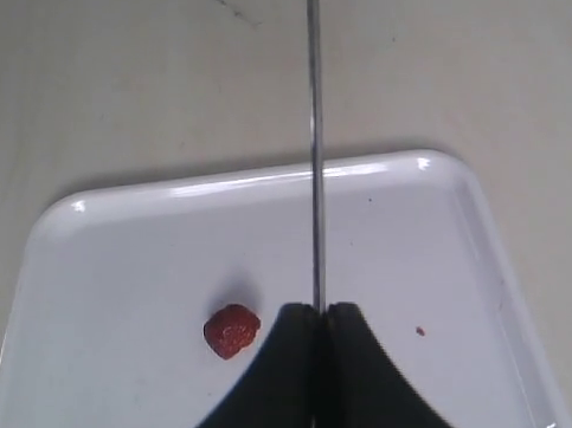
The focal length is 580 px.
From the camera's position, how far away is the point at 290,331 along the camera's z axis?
10.2 cm

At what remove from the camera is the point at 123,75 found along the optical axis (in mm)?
445

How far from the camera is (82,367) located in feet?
1.004

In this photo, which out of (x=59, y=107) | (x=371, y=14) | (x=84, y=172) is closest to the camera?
(x=84, y=172)

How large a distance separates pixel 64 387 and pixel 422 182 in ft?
0.739

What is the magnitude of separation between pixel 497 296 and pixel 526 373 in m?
0.041

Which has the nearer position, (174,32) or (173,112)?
(173,112)

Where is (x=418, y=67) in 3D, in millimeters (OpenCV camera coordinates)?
(98, -109, 425)

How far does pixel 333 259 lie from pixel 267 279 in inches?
1.52

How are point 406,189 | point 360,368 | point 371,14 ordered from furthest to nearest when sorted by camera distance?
point 371,14 > point 406,189 > point 360,368

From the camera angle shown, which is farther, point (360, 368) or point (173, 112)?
point (173, 112)

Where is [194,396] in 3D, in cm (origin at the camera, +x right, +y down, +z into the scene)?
(-4.4, 8.8, 29.1)

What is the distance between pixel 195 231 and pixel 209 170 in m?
0.049

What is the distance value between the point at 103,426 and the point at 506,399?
0.189m

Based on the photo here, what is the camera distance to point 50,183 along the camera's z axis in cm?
38.5

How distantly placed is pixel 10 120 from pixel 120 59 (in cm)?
9.1

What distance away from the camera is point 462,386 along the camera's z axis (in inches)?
11.05

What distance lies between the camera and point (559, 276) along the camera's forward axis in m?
0.313

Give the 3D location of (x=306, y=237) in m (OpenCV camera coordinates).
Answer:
(0.012, 0.013, 0.338)

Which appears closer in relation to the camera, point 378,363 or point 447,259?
point 378,363

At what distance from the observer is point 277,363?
9.1 cm

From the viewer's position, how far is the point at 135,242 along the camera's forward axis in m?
0.347

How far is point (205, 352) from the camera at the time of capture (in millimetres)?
303
